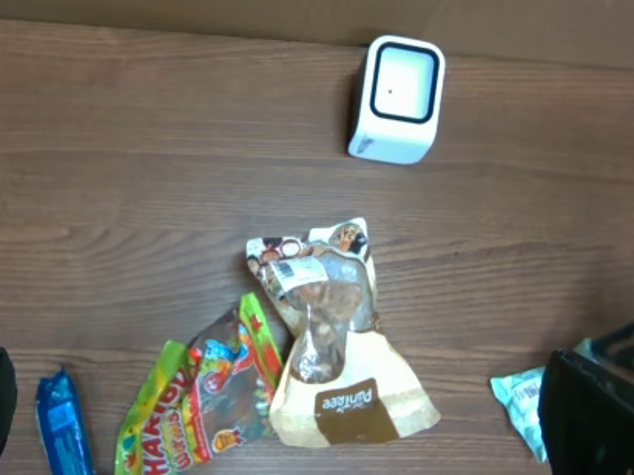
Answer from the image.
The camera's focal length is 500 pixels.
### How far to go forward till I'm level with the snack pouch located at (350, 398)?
0.272 metres

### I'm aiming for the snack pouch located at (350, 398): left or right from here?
right

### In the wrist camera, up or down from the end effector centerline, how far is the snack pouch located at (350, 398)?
0.307 metres down

